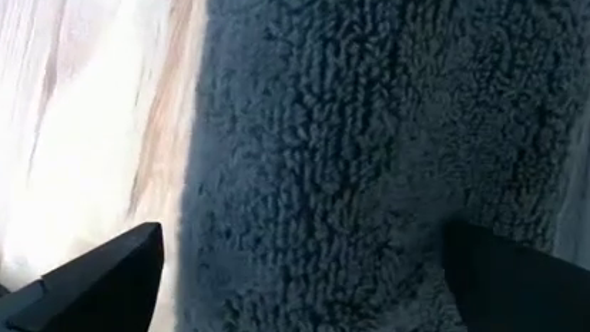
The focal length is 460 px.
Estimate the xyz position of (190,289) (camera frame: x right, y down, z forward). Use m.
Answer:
(-0.024, 0.029, 0.105)

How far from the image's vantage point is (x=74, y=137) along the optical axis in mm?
259

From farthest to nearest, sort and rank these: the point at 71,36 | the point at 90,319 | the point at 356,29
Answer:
the point at 71,36, the point at 356,29, the point at 90,319

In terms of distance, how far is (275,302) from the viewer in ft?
0.336

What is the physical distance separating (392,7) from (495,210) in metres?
0.054

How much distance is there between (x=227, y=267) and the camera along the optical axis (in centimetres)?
10.2

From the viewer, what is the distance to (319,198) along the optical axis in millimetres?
98

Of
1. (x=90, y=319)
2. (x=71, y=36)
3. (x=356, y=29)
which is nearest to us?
(x=90, y=319)

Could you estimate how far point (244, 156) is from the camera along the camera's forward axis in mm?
98

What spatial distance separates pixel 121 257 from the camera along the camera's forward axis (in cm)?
7.8

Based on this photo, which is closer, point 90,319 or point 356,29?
point 90,319

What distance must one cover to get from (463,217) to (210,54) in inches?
2.71

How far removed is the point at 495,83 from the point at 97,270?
0.297 feet

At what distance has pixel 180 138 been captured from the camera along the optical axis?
0.758 ft

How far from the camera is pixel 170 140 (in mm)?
234

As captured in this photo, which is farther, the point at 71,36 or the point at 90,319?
the point at 71,36

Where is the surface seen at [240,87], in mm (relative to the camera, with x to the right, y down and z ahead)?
(-12, -16, 96)

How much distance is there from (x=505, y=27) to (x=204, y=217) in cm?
7.8

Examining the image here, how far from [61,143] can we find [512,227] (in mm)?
243

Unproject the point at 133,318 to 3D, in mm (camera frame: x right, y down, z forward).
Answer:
(-30, 28, 84)

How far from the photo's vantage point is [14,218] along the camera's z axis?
0.938ft

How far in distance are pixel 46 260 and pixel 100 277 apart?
0.811ft

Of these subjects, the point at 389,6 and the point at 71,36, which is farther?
the point at 71,36
